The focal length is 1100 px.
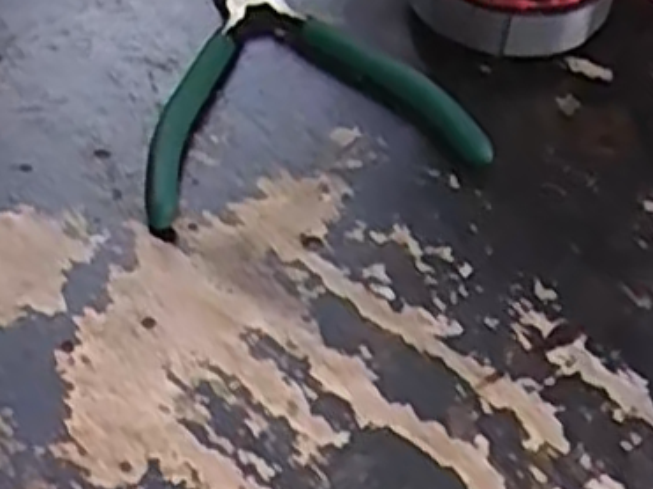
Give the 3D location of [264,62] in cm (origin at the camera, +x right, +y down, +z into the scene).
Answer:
(-2.6, -7.6, 45.5)

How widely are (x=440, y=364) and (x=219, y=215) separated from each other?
99mm

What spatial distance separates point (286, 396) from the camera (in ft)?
1.161

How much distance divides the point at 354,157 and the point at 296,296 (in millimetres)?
71

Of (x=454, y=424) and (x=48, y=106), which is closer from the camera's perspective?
(x=454, y=424)

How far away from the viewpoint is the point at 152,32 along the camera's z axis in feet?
1.521

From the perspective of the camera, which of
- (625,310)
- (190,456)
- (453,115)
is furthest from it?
(453,115)

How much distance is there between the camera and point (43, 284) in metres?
0.378

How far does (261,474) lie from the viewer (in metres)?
0.337

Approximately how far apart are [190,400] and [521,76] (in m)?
0.201

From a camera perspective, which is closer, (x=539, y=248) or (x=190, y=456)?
(x=190, y=456)

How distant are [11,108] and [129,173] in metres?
0.059

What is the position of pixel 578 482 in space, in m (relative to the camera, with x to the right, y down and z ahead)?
(0.078, 0.074, 0.342)

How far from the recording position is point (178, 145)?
0.416m

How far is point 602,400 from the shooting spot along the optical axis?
360 millimetres

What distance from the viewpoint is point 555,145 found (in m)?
0.434

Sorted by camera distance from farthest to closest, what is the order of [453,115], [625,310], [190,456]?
[453,115]
[625,310]
[190,456]

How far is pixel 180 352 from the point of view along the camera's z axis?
36.5 centimetres

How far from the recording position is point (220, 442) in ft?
1.123

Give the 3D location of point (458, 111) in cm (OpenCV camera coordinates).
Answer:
(5.2, -5.2, 43.2)

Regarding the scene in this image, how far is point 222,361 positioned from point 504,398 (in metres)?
0.093

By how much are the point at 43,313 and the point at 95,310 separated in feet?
0.058

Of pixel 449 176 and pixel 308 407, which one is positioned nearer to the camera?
pixel 308 407
